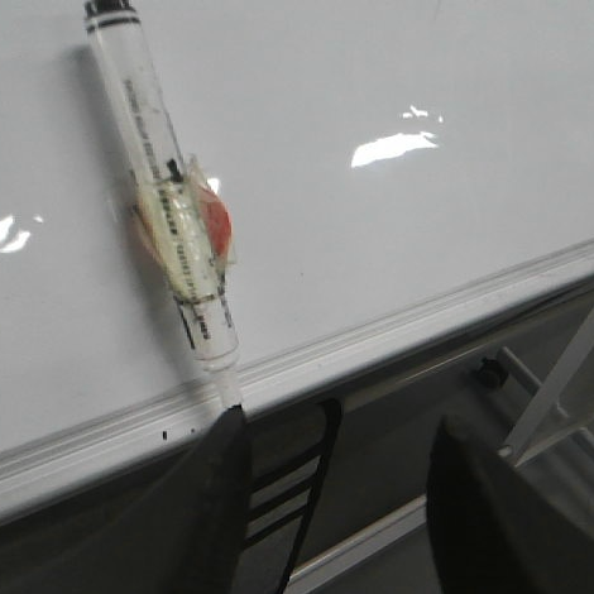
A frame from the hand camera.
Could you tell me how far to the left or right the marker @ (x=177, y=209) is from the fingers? 4.9 cm left.
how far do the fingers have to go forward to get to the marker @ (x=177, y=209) 8.7 cm.
